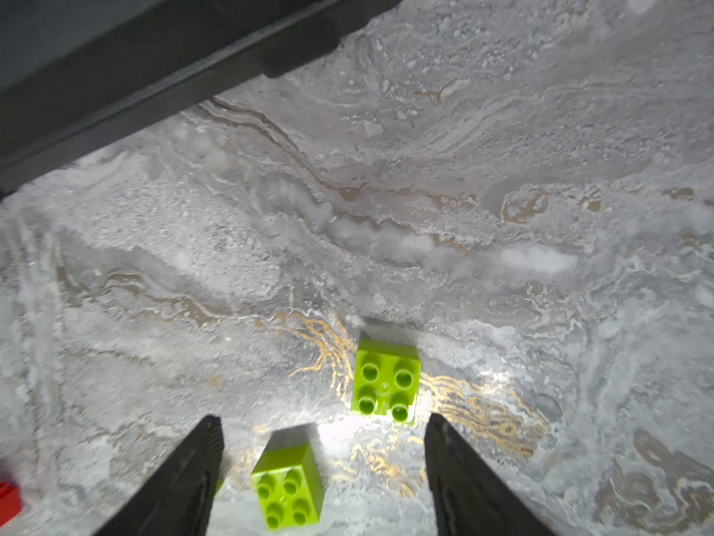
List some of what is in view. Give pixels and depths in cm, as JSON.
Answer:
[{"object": "lime brick", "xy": [287, 487], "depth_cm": 16.3}]

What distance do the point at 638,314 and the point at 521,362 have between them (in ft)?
0.182

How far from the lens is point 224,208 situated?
17.2 centimetres

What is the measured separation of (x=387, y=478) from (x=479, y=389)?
72mm

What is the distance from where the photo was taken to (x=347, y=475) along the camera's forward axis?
180 mm

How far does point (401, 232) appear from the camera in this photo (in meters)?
0.164

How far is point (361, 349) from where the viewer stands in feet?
0.507

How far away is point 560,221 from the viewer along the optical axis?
15.8cm

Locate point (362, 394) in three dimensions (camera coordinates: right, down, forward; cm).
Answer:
(0.2, 5.9, 15.2)

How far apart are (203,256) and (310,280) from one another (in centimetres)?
6.9

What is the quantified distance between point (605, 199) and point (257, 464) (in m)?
0.224

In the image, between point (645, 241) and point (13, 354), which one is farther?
point (13, 354)

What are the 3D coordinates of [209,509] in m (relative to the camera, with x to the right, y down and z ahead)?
(-0.042, 0.064, 0.082)

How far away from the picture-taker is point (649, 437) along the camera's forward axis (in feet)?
0.536

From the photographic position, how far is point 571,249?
15.8 centimetres

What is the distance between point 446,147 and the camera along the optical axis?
15.9 cm

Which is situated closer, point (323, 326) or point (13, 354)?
point (323, 326)

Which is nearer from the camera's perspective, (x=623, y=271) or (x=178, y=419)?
(x=623, y=271)
